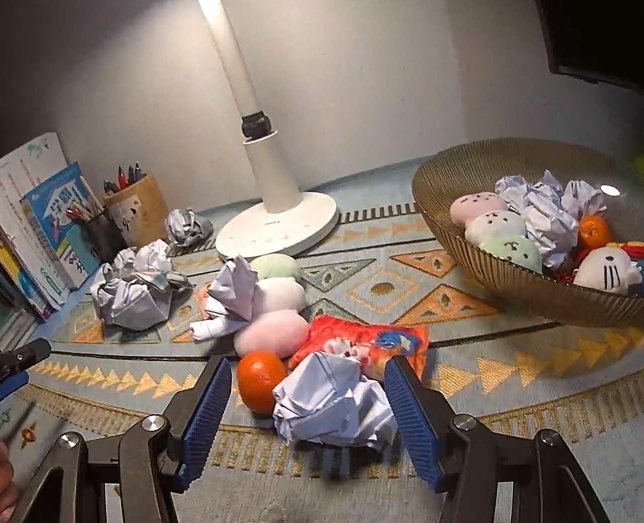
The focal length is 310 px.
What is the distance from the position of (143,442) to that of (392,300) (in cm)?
21.0

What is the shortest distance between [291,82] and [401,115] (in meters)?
0.157

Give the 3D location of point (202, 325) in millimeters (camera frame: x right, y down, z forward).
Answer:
(-92, 48, 222)

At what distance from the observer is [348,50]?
1.112 feet

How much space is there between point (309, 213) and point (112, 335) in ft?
0.926

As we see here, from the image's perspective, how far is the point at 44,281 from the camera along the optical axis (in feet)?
1.260

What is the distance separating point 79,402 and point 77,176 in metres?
0.459

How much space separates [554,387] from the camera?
138 millimetres

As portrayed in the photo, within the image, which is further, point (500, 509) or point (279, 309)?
point (279, 309)

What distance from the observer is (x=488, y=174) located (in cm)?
29.8

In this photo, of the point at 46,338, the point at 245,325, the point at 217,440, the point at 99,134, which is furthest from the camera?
the point at 99,134

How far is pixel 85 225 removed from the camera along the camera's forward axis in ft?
1.498

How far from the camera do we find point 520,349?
0.555ft

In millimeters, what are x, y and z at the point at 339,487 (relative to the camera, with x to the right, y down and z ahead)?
(11, 118, 131)

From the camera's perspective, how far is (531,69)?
30.0 centimetres

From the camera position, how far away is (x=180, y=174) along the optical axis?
18.49 inches

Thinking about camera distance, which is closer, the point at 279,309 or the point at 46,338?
the point at 279,309
